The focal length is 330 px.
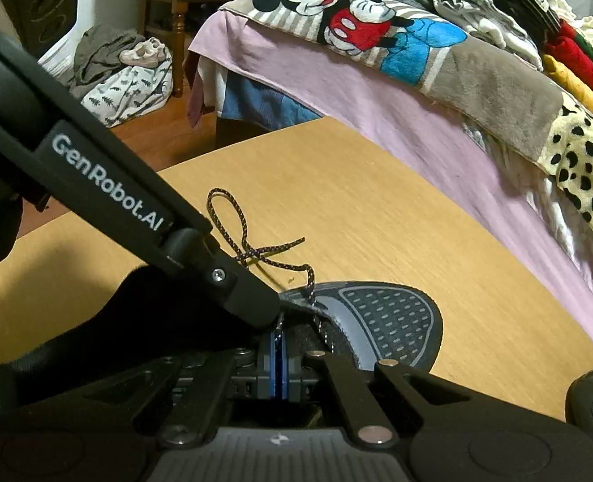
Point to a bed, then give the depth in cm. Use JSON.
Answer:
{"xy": [326, 91], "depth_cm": 51.2}

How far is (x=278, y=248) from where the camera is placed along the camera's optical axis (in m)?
0.28

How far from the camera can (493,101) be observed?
0.37 metres

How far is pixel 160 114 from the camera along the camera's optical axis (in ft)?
3.28

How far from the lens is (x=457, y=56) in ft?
1.23

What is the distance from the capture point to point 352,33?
448 mm

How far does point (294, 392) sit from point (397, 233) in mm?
264

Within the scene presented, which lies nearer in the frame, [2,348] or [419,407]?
[419,407]

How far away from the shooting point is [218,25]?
1.711 ft

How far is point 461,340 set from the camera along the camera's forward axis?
10.15 inches

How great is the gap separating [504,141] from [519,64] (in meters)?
0.14

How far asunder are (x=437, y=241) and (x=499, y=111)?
0.713 feet

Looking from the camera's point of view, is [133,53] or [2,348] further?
[133,53]

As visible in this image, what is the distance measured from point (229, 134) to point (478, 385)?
65.4 centimetres

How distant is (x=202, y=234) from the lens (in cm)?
8.5

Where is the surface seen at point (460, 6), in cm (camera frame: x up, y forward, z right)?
(38.8, 39.9, 27.6)

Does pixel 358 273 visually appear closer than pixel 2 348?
No

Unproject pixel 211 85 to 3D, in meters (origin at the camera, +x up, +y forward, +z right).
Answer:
(0.310, 0.595, -0.163)
